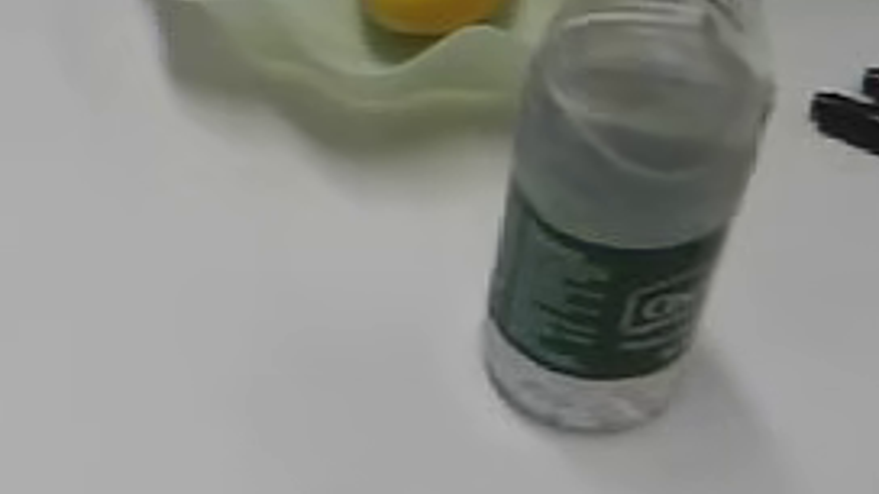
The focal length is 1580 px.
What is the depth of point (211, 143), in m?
0.525
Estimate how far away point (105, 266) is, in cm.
48.6
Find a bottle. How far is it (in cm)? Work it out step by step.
Position in the image: (647, 98)
Edges: (524, 91), (754, 155)
Span in pixels = sqrt((754 - 524)**2 + (155 - 91)**2) = 239 px
Real span ~ 5.6 cm
Distance = focal length * real span / span in pixels = 1580 * 5.6 / 239 = 37.0 cm
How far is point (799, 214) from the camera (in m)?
0.509
